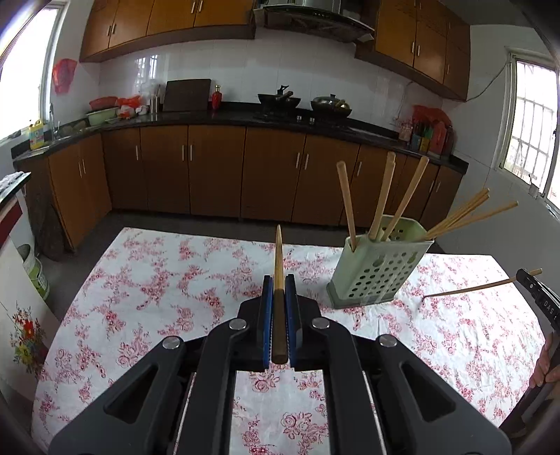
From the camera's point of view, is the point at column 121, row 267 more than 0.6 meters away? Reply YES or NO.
NO.
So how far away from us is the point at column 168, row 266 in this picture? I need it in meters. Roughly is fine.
It's 0.34 meters away.
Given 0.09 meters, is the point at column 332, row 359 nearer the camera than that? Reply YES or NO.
YES.
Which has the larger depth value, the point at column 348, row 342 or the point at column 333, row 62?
The point at column 333, row 62 is the farther one.
